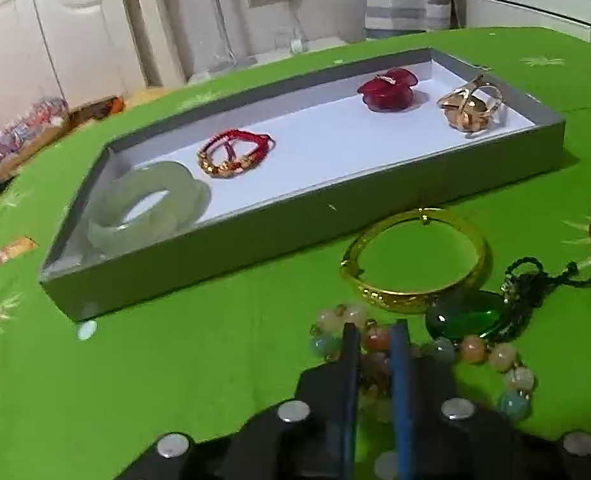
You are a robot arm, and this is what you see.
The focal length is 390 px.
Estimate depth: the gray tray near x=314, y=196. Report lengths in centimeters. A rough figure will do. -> ~17 centimeters
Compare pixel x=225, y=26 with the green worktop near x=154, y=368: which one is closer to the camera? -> The green worktop near x=154, y=368
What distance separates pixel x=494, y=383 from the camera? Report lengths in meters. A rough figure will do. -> ~0.11 meters
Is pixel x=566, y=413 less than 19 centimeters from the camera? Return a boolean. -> True
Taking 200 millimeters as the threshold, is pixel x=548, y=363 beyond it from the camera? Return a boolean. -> False
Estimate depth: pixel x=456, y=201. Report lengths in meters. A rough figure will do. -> ~0.18 meters
